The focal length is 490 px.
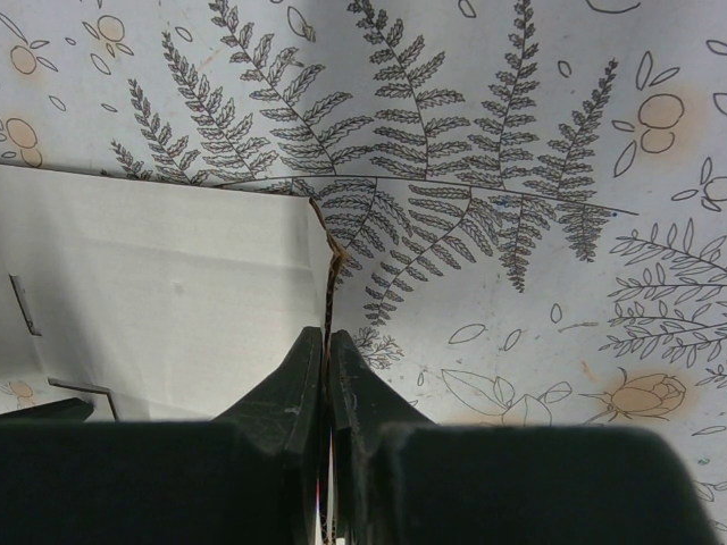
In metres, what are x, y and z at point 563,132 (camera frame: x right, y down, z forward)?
(0.048, -0.034, 0.121)

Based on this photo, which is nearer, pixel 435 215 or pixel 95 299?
pixel 435 215

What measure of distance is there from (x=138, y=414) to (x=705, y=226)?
8.45 inches

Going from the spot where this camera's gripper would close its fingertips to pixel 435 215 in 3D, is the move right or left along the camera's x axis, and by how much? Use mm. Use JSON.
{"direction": "right", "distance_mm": 31}

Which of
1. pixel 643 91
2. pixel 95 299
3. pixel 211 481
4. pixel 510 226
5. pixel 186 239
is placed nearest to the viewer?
pixel 211 481

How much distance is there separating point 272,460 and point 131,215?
138 millimetres

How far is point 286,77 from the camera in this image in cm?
12.7

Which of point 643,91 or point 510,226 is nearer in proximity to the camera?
point 643,91

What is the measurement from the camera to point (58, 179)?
0.16 metres

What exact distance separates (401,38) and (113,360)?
0.543 ft

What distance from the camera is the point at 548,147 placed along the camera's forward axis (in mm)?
123

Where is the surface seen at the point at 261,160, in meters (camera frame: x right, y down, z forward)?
(-0.029, -0.032, 0.140)

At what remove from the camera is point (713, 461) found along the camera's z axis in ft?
0.52

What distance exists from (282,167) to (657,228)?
0.325 feet

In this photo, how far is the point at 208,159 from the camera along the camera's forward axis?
0.469 feet

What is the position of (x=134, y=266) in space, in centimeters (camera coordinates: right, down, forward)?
(-8.1, -0.2, 16.8)

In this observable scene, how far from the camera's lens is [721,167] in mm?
118

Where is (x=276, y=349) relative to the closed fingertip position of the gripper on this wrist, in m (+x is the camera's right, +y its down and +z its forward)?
(-0.020, 0.007, 0.024)

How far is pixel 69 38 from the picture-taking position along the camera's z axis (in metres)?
0.13

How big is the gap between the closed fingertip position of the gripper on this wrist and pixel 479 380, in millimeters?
53

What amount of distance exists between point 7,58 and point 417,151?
4.96 inches

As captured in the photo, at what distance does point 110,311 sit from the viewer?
0.18 m

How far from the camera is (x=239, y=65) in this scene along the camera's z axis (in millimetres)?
128

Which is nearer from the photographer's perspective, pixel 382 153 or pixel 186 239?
pixel 382 153

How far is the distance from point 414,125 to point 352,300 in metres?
0.06

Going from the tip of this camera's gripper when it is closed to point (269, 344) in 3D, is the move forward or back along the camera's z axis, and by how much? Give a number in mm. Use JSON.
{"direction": "forward", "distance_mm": 24}

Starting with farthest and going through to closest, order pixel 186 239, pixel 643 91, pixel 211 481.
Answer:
1. pixel 186 239
2. pixel 643 91
3. pixel 211 481
